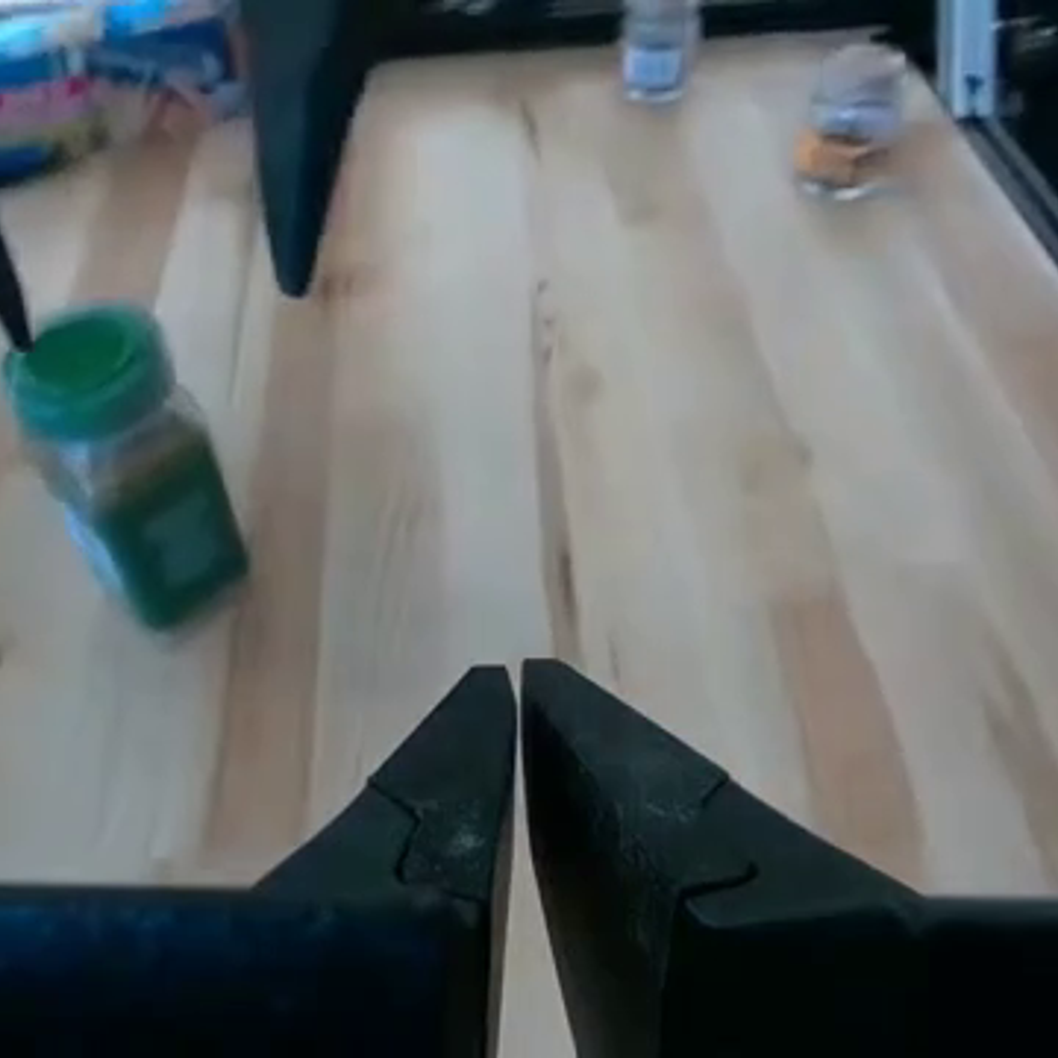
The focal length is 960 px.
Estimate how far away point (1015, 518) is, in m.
0.332
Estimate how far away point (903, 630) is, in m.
0.308
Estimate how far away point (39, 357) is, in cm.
25.2
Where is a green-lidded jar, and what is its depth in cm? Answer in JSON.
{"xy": [107, 412], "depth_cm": 25.0}
